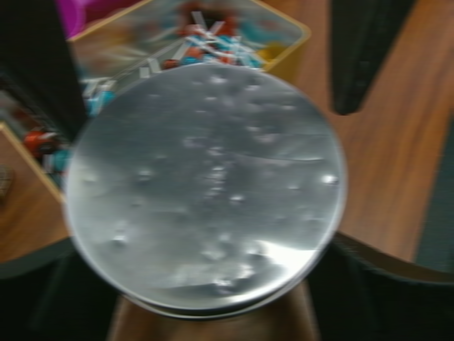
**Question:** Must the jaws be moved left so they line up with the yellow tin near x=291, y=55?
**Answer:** No

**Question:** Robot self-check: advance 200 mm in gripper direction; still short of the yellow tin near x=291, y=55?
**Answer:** No

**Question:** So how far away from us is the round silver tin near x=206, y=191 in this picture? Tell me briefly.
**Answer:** Approximately 78 mm.

